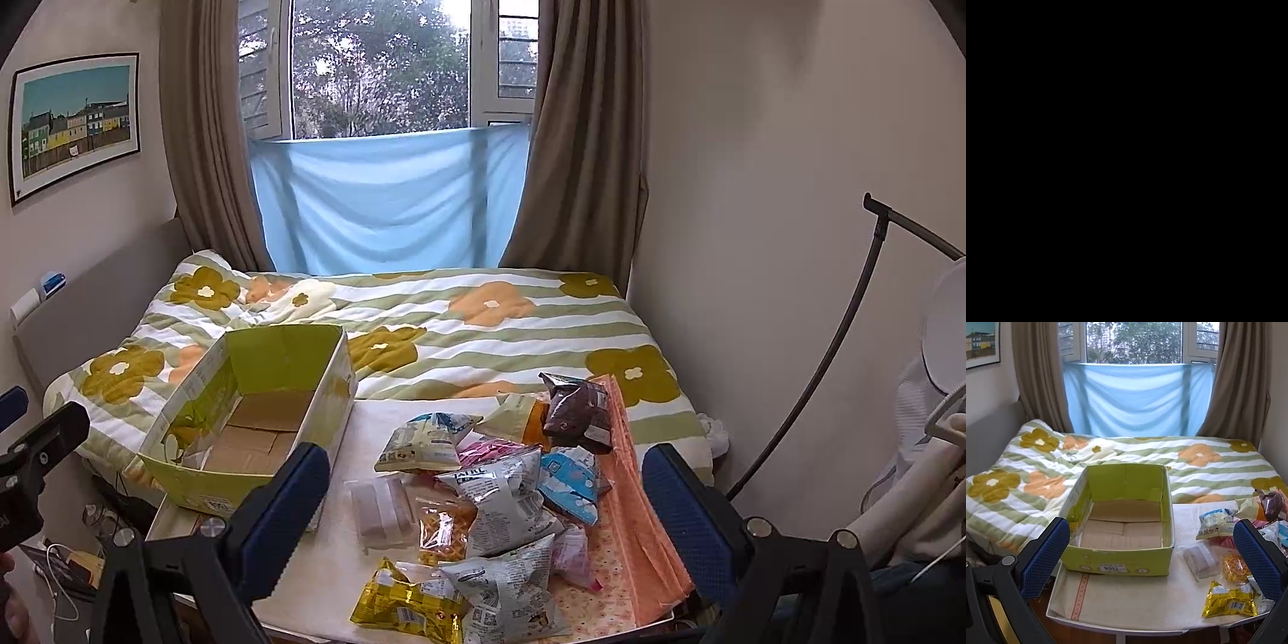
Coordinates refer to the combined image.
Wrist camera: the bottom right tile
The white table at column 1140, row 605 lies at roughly 35.4 centimeters from the camera.
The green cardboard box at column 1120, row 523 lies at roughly 55.5 centimeters from the camera.
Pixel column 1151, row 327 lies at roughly 121.9 centimeters from the camera.
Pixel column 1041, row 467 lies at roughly 111.6 centimeters from the camera.
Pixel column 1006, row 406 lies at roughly 130.8 centimeters from the camera.
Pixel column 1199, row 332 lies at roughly 117.8 centimeters from the camera.
